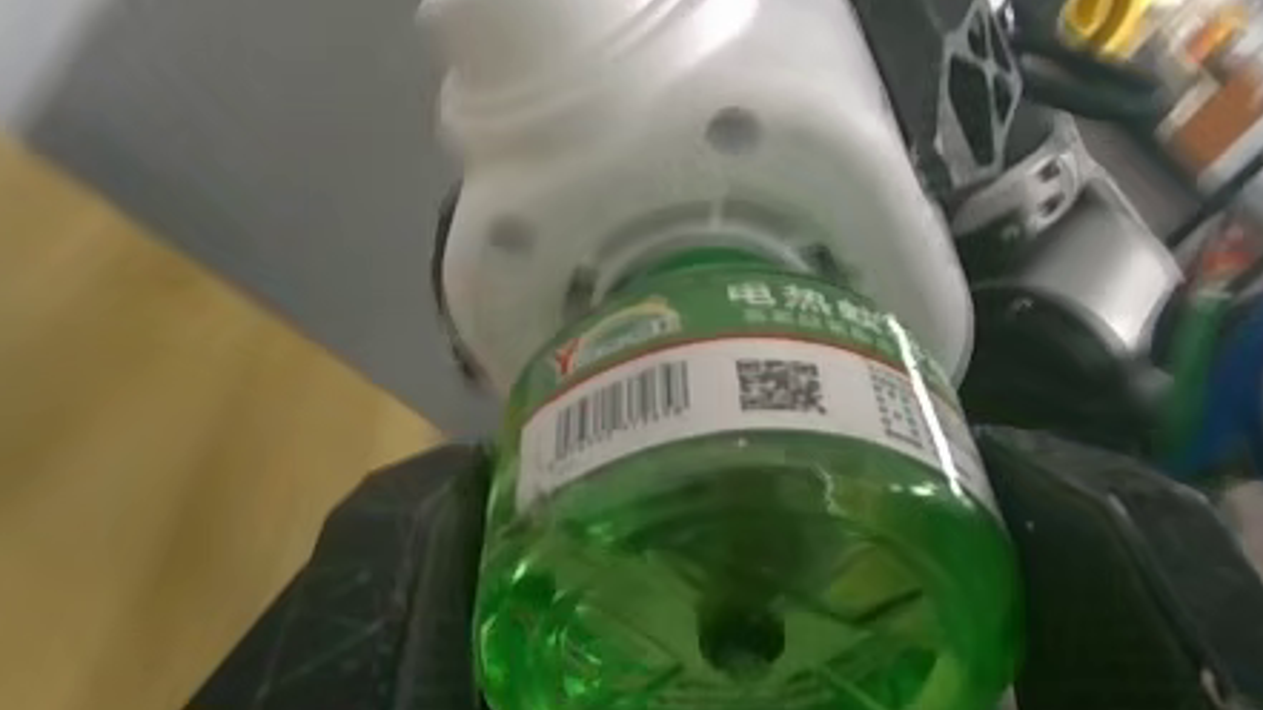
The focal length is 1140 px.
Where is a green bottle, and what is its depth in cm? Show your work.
Position in the image: (751, 596)
Endpoints: (488, 532), (1006, 532)
Size in the image = 1006 - 488 = 518 px
Physical size ~ 3.7 cm
Distance = focal length * physical size / size in the image = 1140 * 3.7 / 518 = 8.1 cm
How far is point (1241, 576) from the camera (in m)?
0.07
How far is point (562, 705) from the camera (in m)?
0.09
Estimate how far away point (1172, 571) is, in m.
0.07
